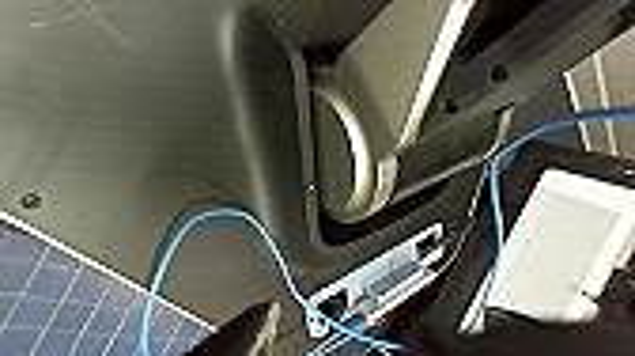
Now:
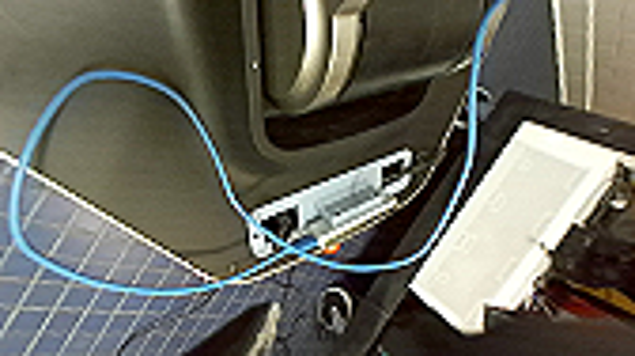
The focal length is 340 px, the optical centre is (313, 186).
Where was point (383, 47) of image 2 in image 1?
[416, 170]
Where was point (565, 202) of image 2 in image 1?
[603, 246]
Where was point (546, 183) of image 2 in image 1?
[579, 228]
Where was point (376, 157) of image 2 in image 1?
[410, 233]
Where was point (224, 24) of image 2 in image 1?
[287, 160]
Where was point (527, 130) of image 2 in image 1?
[550, 177]
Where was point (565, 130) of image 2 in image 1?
[592, 176]
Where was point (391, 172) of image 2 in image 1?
[426, 244]
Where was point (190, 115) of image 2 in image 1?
[260, 229]
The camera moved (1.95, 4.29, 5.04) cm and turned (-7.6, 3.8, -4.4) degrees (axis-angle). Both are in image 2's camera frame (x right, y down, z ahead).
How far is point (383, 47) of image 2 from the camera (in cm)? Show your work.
In image 1: (416, 170)
Lens distortion: small
With the camera's turn undone = (416, 170) rotated by (7.6, -3.8, 4.4) degrees = (396, 132)
Parallax in y = 132 − 47 = 85 px
Pixels from centre = 132 − 186 = -54 px
Depth = (focal length × move down − pixels from centre × move ahead) / parallax = (340 × 4.29 − (-54) × 5.04) / 85 = (1458.6 − (-272.16)) / 85 = 1730.76 / 85 = 20.4 cm
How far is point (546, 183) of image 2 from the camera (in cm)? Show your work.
In image 1: (579, 228)
Lens distortion: small
With the camera's turn undone = (579, 228) rotated by (7.6, -3.8, 4.4) degrees = (540, 200)
Parallax in y = 200 − 183 = 17 px
Pixels from centre = 200 − 186 = 14 px
Depth = (focal length × move down − pixels from centre × move ahead) / parallax = (340 × 4.29 − 14 × 5.04) / 17 = (1458.6 − 70.56) / 17 = 1388.04 / 17 = 81.6 cm
